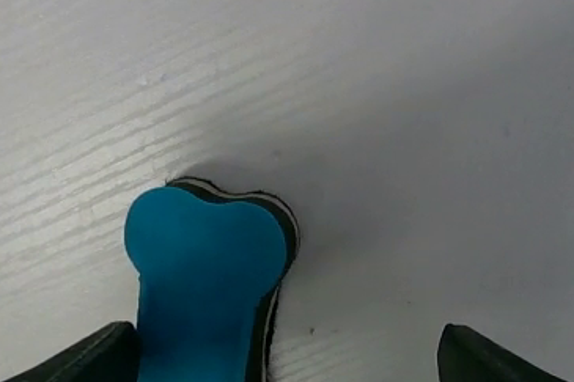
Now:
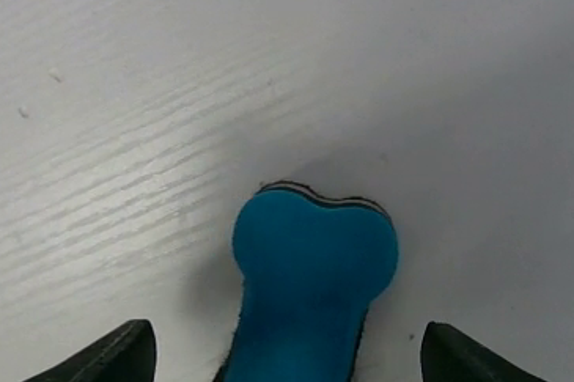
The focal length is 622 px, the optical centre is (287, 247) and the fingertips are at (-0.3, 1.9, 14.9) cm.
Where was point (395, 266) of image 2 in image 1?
[289, 261]
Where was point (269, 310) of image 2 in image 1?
[163, 306]
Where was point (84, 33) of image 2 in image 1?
out of view
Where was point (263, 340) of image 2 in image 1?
[159, 335]
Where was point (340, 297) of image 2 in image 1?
[232, 293]
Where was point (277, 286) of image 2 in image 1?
[170, 282]
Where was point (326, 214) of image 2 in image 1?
[214, 209]
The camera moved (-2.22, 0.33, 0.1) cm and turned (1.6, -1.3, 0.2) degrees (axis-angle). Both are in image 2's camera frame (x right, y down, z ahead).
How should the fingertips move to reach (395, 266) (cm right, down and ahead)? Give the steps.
Same point in image 1: (289, 261)
Lens distortion: small
Without the rotation = (289, 261) rotated by (-1.6, 1.3, -0.2) degrees = (303, 278)
Parallax in x = 303 − 395 = -92 px
Pixels from centre = 303 − 287 = 16 px
Depth = (focal length × move right − pixels from centre × move ahead) / parallax = (622 × (-2.22) − 16 × 0.1) / (-92) = (-1380.84 − 1.6) / (-92) = -1382.44 / (-92) = 15.0 cm
Right of the camera = (x − centre x) × depth / focal length = (395 − 287) × 15.0 / 622 = 2.6 cm
Down from the camera = (y − centre y) × depth / focal length = (266 − 247) × 15.0 / 622 = 0.5 cm
From the fingertips = (right, down, depth) − fingertips = (2.6, 0.5, 15.0) − (-0.3, 1.9, 14.9) = (2.9, -1.4, 0.1) cm
Between the fingers? maybe
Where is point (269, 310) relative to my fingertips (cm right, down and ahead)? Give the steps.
Same point in image 1: (163, 306)
Lens distortion: small
Without the rotation = (163, 306) rotated by (-1.6, 1.3, -0.2) degrees = (177, 324)
Parallax in x = 177 − 269 = -92 px
Pixels from centre = 177 − 287 = -110 px
Depth = (focal length × move right − pixels from centre × move ahead) / parallax = (622 × (-2.22) − (-110) × 0.1) / (-92) = (-1380.84 − (-11)) / (-92) = -1369.84 / (-92) = 14.9 cm
Right of the camera = (x − centre x) × depth / focal length = (269 − 287) × 14.9 / 622 = -0.4 cm
Down from the camera = (y − centre y) × depth / focal length = (310 − 247) × 14.9 / 622 = 1.5 cm
From the fingertips = (right, down, depth) − fingertips = (-0.4, 1.5, 14.9) − (-0.3, 1.9, 14.9) = (-0.1, -0.4, 0.0) cm
Between the fingers? yes
